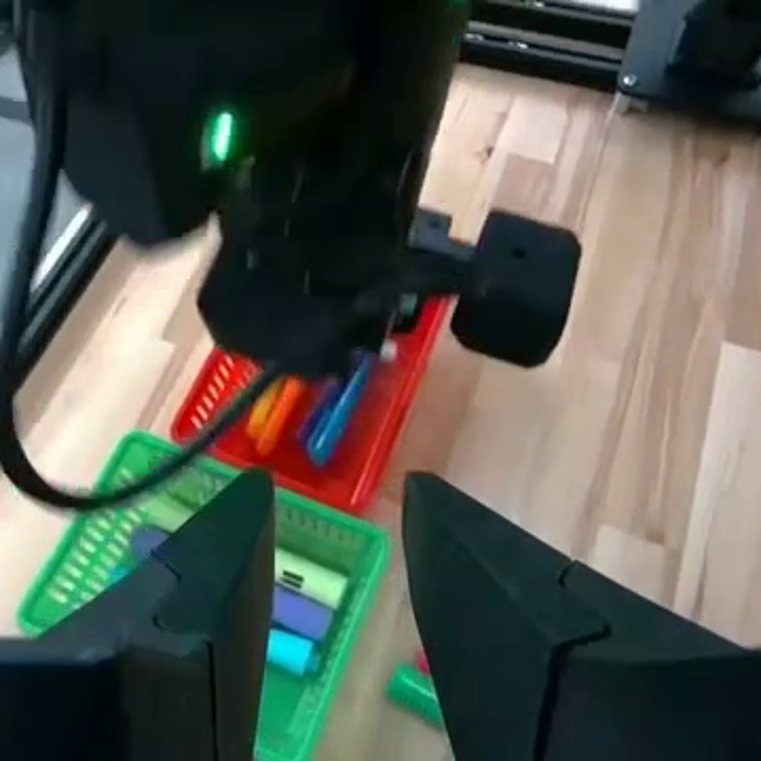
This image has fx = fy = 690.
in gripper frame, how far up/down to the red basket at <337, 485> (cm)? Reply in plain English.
The up/down offset of the red basket at <337, 485> from the tool axis, in the gripper's frame, is 13.5 cm down.
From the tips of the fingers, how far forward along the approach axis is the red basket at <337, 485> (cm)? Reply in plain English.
For the fingertips to be even with the red basket at <337, 485>, the arm must advance 25.9 cm.
